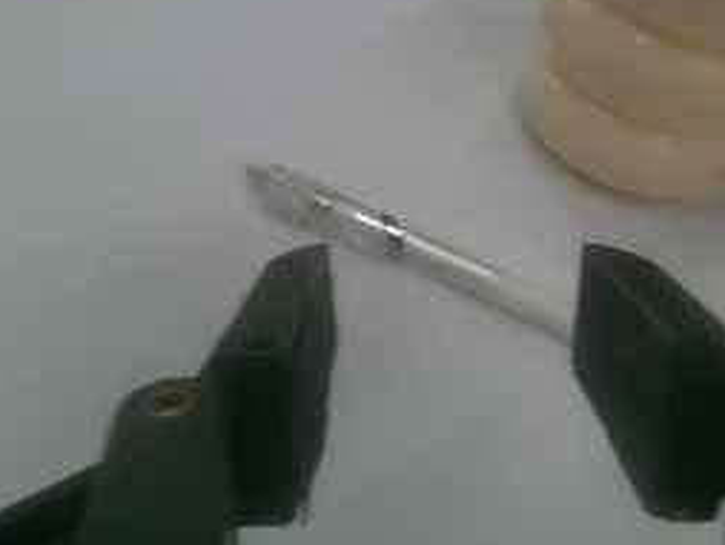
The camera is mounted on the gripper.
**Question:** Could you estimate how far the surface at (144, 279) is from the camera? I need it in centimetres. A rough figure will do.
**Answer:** Around 20 centimetres.

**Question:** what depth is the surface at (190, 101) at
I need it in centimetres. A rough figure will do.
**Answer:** About 25 centimetres from the camera.

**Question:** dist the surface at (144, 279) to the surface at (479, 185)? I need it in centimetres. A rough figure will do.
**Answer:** Just about 12 centimetres.

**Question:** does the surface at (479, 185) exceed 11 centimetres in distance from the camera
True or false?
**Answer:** true

